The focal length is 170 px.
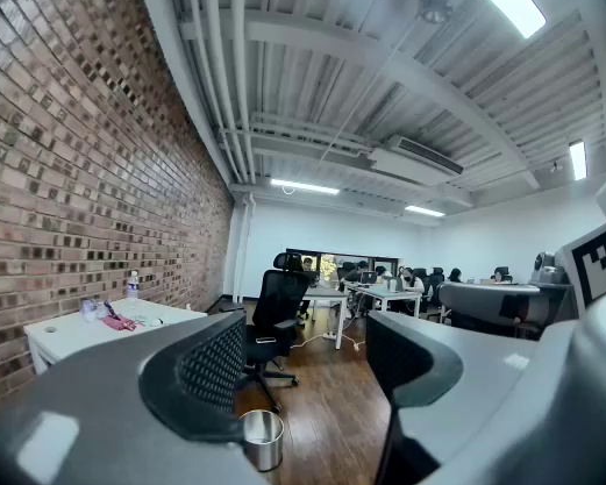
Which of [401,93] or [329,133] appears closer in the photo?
[401,93]

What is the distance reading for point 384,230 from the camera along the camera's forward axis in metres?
4.816

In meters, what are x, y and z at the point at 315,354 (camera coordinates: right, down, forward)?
(0.153, 1.378, 1.984)

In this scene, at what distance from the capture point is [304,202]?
3.851m

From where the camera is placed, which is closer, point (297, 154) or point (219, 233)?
point (297, 154)

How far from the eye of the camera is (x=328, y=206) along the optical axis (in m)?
3.957

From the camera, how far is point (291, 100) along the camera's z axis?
5.596 feet

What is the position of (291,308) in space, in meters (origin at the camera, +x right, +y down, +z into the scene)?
(-0.102, 0.583, 1.502)

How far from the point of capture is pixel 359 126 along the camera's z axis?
6.619 ft

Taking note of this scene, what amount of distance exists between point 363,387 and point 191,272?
2296mm

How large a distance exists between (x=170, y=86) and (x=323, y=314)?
4.098 m

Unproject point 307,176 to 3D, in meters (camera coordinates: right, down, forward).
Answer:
(0.101, -1.459, 3.698)

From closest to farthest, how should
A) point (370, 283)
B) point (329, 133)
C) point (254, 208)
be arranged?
point (329, 133)
point (370, 283)
point (254, 208)

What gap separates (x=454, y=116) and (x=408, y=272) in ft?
8.079

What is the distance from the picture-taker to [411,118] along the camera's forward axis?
1679 mm

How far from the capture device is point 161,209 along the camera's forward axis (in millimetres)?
1225

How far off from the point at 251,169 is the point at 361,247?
11.012 ft

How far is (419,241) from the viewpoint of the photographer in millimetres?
5146

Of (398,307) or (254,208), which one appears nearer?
(398,307)

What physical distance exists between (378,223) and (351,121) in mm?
3378

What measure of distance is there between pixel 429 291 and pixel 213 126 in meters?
4.740

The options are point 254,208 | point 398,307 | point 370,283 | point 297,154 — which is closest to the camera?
point 297,154

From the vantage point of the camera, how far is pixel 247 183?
3383 mm
